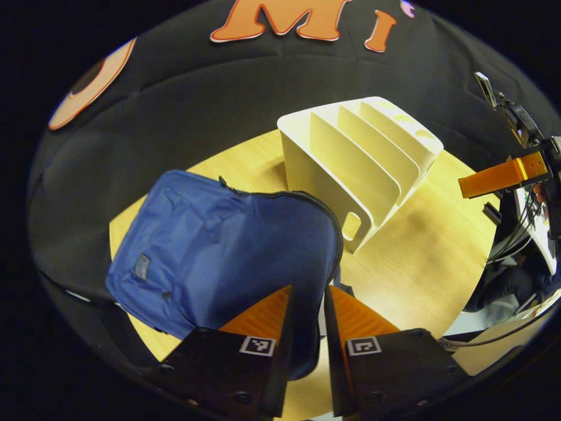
What's the depth of the surface at (328, 159) in this frame? Report lengths in centimeters. Estimated at 36.2 cm.
is the camera less than 70 cm away from the surface at (319, 153) Yep.
What's the camera depth reading for the surface at (371, 155)? Report lengths in centimeters. Depth: 35.1 cm.
What's nearer the camera in this picture, the surface at (435, 179) or the surface at (407, 276)? The surface at (407, 276) is in front.
distance camera the surface at (391, 110)
Report lengths in centimeters. Estimated at 35.0 cm.
Need depth of the surface at (268, 184) from the camera. Report lengths in centimeters. Looks like 47.0 cm.
